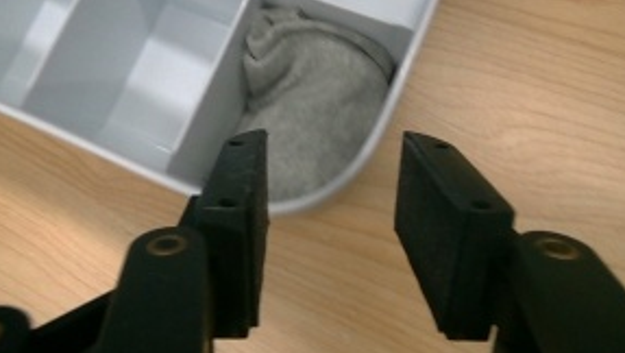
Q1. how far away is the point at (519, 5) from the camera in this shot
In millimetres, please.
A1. about 215 millimetres

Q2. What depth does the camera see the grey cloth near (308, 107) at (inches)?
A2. about 7.2 inches

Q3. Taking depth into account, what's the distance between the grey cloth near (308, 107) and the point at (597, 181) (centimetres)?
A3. about 12.5 centimetres

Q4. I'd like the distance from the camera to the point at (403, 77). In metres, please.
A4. about 0.133 metres

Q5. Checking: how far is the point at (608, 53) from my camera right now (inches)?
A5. about 8.2 inches

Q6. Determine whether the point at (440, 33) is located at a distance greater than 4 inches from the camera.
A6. yes

